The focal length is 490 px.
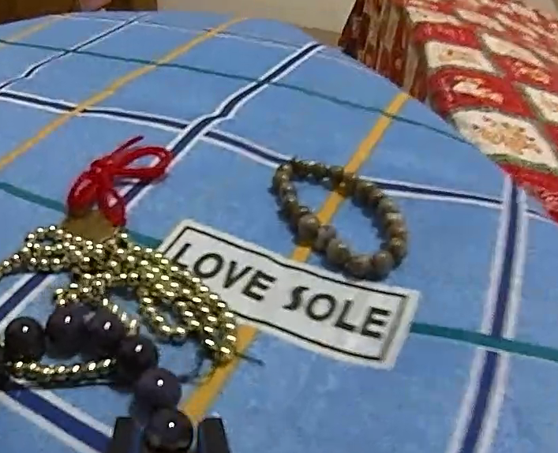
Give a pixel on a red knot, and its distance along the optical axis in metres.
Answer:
[100, 181], 0.197 metres

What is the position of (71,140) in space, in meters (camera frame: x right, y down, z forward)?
(-0.106, -0.048, 0.236)

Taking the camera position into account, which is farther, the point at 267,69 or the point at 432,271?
the point at 267,69

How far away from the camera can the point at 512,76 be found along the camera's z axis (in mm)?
466

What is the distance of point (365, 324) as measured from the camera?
0.159 metres

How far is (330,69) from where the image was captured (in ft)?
1.072

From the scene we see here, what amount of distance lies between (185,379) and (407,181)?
14.0 cm

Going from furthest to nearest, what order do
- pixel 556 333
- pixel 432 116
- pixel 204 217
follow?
pixel 432 116
pixel 204 217
pixel 556 333

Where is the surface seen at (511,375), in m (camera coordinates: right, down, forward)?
(0.075, 0.042, 0.134)

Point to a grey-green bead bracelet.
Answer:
(340, 226)

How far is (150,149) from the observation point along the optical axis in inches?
8.54

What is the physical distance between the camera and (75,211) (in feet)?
0.622

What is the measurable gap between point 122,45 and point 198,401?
301 millimetres

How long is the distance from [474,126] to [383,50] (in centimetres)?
53.2

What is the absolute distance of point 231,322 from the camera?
15.4 cm

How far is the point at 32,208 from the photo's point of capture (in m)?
0.193

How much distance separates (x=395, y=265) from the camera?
17.9cm

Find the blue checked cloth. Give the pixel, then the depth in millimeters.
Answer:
[336,443], 123 millimeters

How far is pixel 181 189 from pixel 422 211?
105 mm

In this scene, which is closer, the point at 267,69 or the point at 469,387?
the point at 469,387
